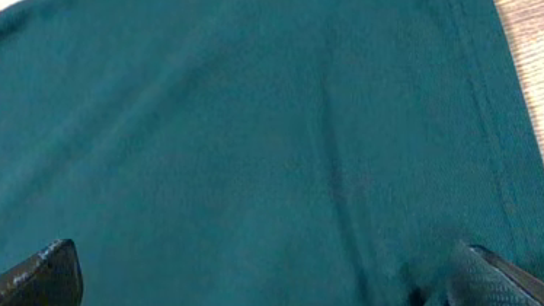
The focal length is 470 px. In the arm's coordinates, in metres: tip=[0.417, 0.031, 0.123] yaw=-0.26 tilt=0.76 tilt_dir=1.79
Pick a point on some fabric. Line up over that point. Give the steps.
Fabric: at (192, 93)
Spot straight below the gripper: (394, 230)
Error right in the picture ≈ -0.111 m
Error up in the picture ≈ 0.073 m
Picture right, in the arm's axes = (cos(yaw), sin(yaw)) = (cos(-0.26), sin(-0.26)) = (0.966, -0.257)
Picture up, in the arm's axes = (-sin(yaw), cos(yaw)) = (0.257, 0.966)
Move = error right × picture right + error up × picture up = -0.111 × (0.966, -0.257) + 0.073 × (0.257, 0.966) = (-0.088, 0.099) m
Goal = tip + move = (0.417, 0.031) + (-0.088, 0.099) = (0.329, 0.130) m
Length of the move = √((-0.088)² + 0.099²) = 0.132 m
Already lined up (within 0.02 m)? 0.132 ≥ 0.02, so no
